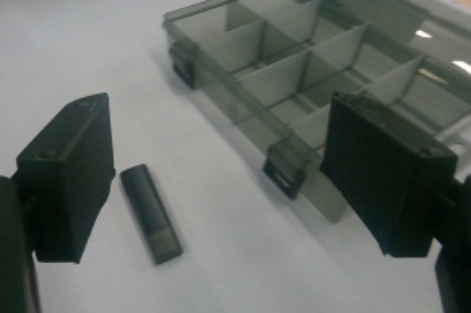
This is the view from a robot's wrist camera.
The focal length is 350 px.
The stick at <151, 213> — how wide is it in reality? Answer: 1.6 centimetres
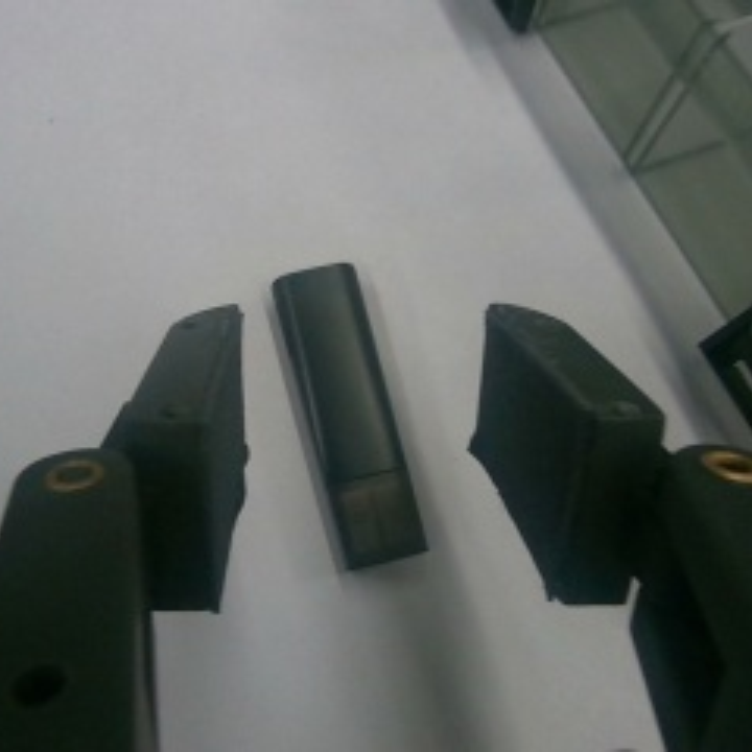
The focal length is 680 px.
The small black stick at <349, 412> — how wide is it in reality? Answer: 1.6 centimetres
